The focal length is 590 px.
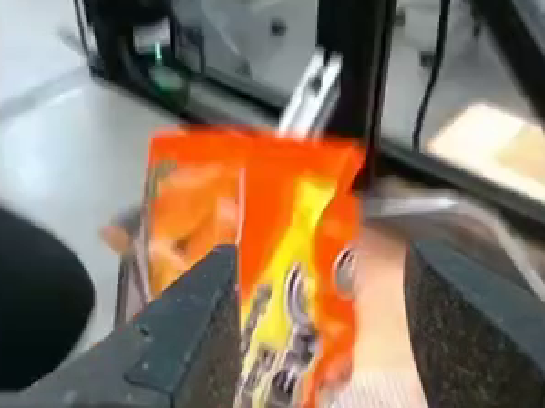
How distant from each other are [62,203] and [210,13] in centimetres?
132.3

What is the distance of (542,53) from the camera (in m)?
0.268

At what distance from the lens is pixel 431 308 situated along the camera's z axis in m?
0.092

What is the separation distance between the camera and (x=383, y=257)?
1.222 feet

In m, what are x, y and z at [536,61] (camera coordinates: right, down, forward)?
(0.121, -0.066, 0.271)

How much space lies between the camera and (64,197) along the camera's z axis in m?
1.677

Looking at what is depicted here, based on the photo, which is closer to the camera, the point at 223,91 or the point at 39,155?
the point at 223,91

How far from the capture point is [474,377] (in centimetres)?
7.9

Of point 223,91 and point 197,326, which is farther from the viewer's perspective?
point 223,91

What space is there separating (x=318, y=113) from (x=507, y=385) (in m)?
0.289

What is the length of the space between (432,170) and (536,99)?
13.9 cm

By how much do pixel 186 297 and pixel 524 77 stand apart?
0.246 metres

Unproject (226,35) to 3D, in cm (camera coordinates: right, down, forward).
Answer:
(-19.1, -70.6, 245.6)

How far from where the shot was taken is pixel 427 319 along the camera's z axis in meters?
0.094

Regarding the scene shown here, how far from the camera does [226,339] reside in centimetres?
8.7

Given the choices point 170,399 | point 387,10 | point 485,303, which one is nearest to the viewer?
point 170,399

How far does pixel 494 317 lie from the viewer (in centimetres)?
7.6

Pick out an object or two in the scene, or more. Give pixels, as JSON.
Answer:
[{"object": "orange packet", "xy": [292, 301]}]
